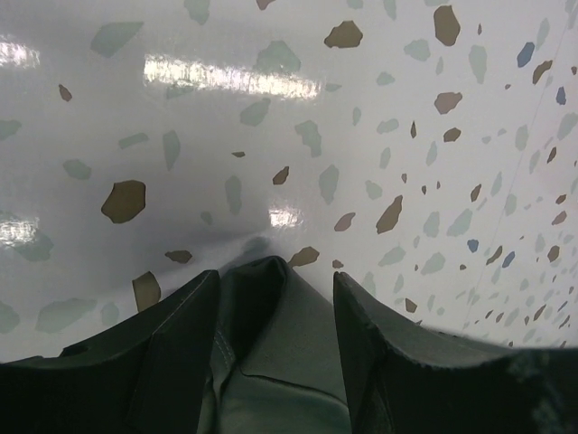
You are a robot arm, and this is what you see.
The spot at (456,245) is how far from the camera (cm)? around 24.6 cm
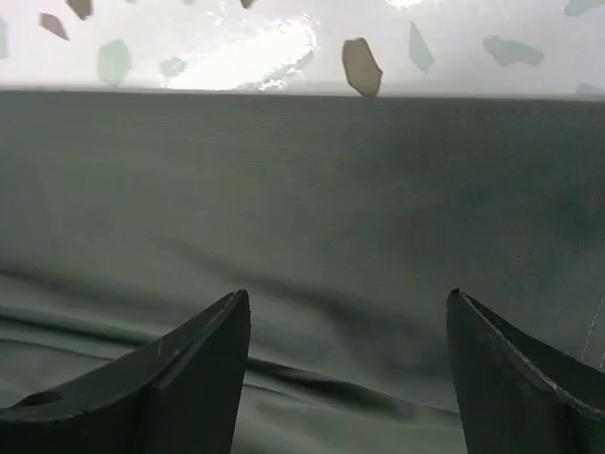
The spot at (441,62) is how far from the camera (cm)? around 16.5 cm
